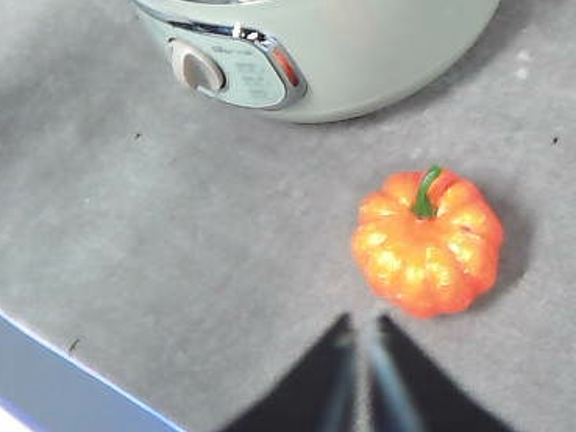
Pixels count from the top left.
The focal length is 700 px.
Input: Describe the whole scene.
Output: A shiny orange pumpkin with a green stem rests on a grey surface, right of centre. Above it is part of a pale green appliance with a knob and a small red-orange panel. Blurry dark gripper jaws reach in from the bottom, and a blue strip runs along the lower left.
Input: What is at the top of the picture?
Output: It is the lower part of a rounded, pale green appliance with a control knob, probably an electric cooker.
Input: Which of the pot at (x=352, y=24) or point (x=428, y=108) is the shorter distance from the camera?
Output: the pot at (x=352, y=24)
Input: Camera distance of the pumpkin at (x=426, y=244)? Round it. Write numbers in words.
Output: thirty-six centimetres
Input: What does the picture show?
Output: A small orange pumpkin sits on a grey surface near a pale green appliance, with dark gripper jaws at the bottom edge.
